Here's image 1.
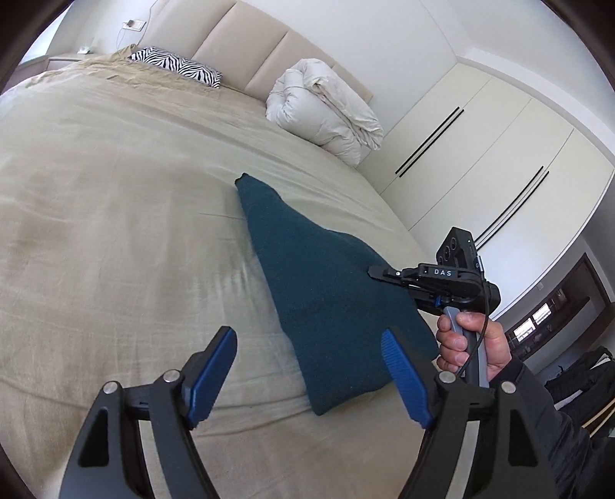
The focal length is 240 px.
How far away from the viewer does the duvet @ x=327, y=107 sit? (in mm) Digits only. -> 1044
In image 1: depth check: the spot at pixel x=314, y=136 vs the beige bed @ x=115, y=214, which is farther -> spot at pixel x=314, y=136
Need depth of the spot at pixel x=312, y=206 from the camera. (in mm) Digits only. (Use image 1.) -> 521
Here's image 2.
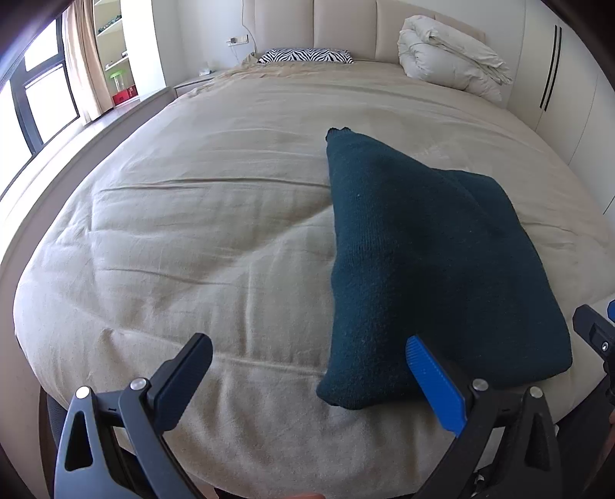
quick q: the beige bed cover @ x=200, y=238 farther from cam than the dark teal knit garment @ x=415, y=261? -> yes
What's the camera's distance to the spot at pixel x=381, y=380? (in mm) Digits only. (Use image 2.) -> 106
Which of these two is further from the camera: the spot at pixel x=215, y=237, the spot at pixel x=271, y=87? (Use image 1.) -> spot at pixel x=271, y=87
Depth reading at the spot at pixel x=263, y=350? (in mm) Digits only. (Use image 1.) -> 206
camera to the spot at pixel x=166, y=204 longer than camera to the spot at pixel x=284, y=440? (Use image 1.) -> yes
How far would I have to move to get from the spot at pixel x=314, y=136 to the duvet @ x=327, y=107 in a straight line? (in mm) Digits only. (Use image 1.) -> 177
